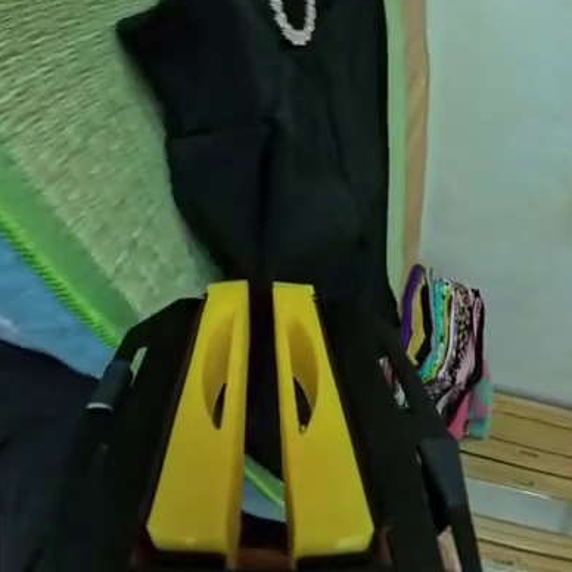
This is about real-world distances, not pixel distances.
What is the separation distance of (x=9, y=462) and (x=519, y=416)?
2.71 meters

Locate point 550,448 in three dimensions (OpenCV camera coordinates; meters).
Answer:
(1.628, 0.968, 2.113)

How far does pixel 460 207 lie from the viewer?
61.23 inches

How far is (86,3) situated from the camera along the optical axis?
158mm

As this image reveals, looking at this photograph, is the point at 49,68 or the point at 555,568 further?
the point at 555,568

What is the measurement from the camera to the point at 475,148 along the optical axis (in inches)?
52.57

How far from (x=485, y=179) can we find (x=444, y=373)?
748 mm

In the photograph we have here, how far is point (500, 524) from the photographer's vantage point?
6.475 feet

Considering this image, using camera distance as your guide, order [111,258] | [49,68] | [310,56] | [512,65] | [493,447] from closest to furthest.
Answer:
[49,68] < [111,258] < [310,56] < [512,65] < [493,447]

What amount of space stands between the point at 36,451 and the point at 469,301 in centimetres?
170.4

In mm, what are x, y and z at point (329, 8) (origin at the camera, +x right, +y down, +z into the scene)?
(53, -316, 411)

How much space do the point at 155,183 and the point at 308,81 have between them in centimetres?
23.7

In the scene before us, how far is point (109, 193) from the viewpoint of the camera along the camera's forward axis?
8.08 inches

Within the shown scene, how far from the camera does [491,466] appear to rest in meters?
2.14

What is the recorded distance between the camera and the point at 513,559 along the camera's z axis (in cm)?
184.1

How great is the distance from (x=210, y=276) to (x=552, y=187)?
146.7 centimetres

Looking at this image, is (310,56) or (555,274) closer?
(310,56)

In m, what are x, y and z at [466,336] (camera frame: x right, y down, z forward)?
(0.734, 0.200, 1.583)

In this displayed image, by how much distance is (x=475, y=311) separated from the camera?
1640 mm

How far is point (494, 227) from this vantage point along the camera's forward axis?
1.56 m

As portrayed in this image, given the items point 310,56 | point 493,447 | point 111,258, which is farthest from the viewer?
point 493,447

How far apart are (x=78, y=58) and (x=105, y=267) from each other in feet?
0.36
